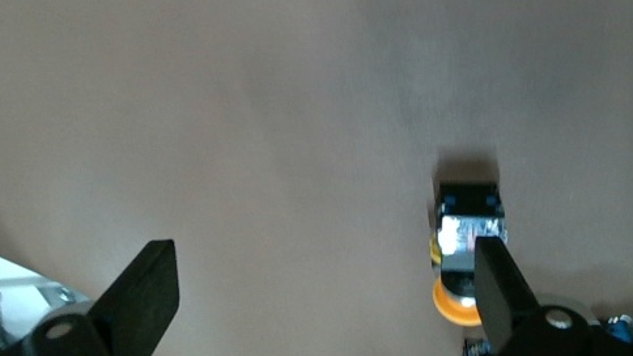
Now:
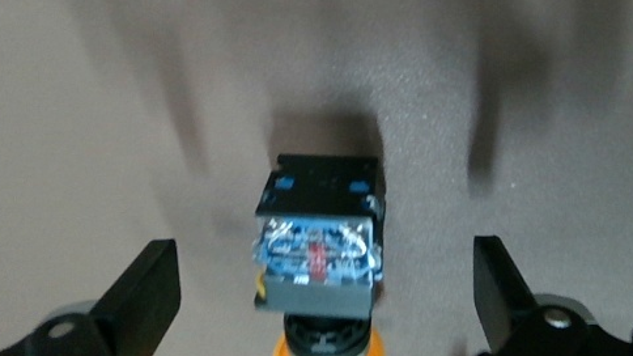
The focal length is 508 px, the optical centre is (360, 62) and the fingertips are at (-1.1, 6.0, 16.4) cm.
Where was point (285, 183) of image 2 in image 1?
[451, 199]
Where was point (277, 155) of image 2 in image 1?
[440, 181]
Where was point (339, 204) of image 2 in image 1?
[483, 210]
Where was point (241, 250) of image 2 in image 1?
[413, 227]
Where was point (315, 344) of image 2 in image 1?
[466, 285]
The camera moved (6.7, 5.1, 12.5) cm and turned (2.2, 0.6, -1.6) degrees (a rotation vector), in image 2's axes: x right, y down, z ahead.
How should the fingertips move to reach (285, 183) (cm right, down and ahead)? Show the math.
In image 1: (451, 199)
Lens distortion: small
Without the rotation = (451, 199) rotated by (-2.2, -0.6, 1.6) degrees = (442, 222)
Disparity in x = 442 − 285 = 157 px
Pixels from centre = 442 − 360 = 82 px
Depth = (focal length × move right − pixels from centre × move ahead) ÷ disparity = (508 × 6.7 − 82 × 12.5) ÷ 157 = (3403.6 − 1025) ÷ 157 = 2378.6 ÷ 157 = 15.2 cm
Right of the camera = (x − centre x) × depth ÷ focal length = (285 − 360) × 15.2 ÷ 508 = -2.2 cm
Down from the camera = (y − centre y) × depth ÷ focal length = (183 − 62) × 15.2 ÷ 508 = 3.6 cm
Offset = (right, down, depth) − fingertips = (-2.2, 3.6, 15.2) − (-1.1, 6.0, 16.4) = (-1.1, -2.4, -1.2) cm
Between the fingers? no
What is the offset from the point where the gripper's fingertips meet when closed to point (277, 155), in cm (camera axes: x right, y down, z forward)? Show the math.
In image 1: (440, 181)
Lens distortion: small
Without the rotation = (440, 181) rotated by (-2.2, -0.6, 1.6) degrees = (432, 204)
Disparity in x = 432 − 277 = 155 px
Pixels from centre = 432 − 360 = 72 px
Depth = (focal length × move right − pixels from centre × move ahead) ÷ disparity = (508 × 6.7 − 72 × 12.5) ÷ 155 = (3403.6 − 900) ÷ 155 = 2503.6 ÷ 155 = 16.2 cm
Right of the camera = (x − centre x) × depth ÷ focal length = (277 − 360) × 16.2 ÷ 508 = -2.6 cm
Down from the camera = (y − centre y) × depth ÷ focal length = (155 − 62) × 16.2 ÷ 508 = 3.0 cm
Offset = (right, down, depth) − fingertips = (-2.6, 3.0, 16.2) − (-1.1, 6.0, 16.4) = (-1.5, -3.0, -0.2) cm
Between the fingers? no
